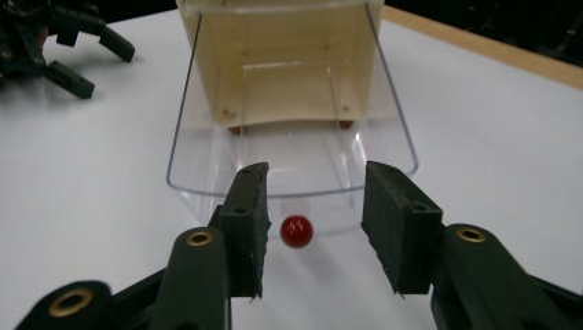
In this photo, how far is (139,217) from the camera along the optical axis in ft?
0.685

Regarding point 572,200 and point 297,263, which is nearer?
point 297,263

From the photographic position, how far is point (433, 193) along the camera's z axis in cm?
21.5

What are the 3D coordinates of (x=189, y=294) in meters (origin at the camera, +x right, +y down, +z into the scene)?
(-0.018, 0.023, 0.053)

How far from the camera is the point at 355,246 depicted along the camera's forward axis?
0.614 feet

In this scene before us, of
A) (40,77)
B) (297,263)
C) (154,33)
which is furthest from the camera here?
(154,33)

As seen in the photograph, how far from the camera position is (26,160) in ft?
0.844

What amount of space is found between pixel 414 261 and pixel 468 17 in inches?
82.20

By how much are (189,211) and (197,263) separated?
159mm

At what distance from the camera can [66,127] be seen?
0.950ft

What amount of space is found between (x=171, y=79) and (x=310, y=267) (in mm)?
281

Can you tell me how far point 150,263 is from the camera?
7.26 inches

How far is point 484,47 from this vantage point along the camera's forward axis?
1.345 ft

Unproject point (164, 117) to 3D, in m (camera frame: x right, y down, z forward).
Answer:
(-0.125, -0.047, 0.295)

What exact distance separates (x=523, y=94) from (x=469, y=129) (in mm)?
92

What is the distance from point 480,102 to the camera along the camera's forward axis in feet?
0.956

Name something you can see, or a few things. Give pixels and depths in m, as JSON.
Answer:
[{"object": "small red ball handle", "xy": [296, 231], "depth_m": 0.144}]

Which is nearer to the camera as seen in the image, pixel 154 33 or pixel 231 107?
pixel 231 107
